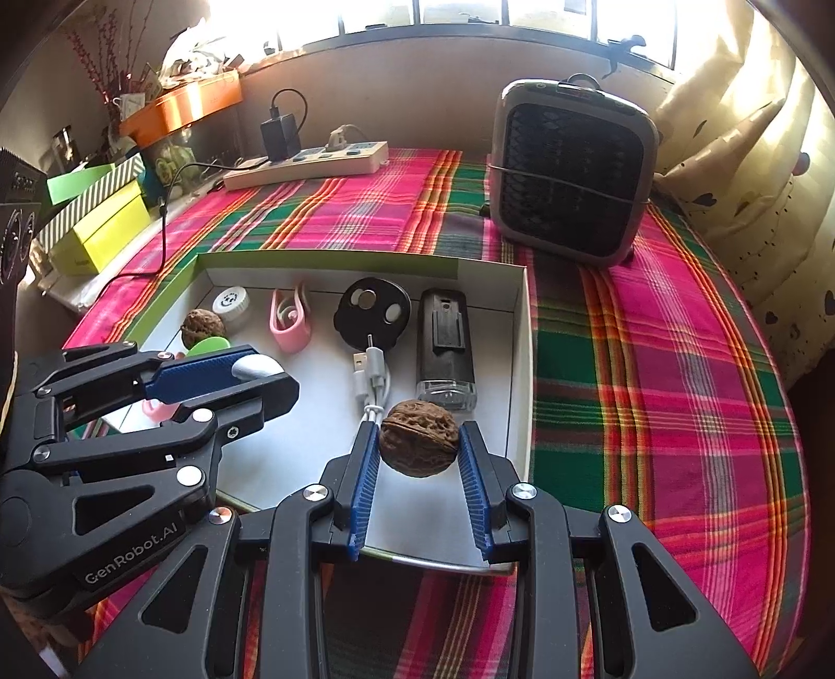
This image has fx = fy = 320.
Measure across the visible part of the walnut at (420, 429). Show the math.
Actual size: about 2.8 cm
Opposite edges: (414, 476), (424, 401)
Apparent size = sqrt((424 - 414)^2 + (476 - 401)^2) = 76 px
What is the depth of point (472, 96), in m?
0.382
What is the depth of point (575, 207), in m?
0.184
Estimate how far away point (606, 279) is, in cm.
20.8
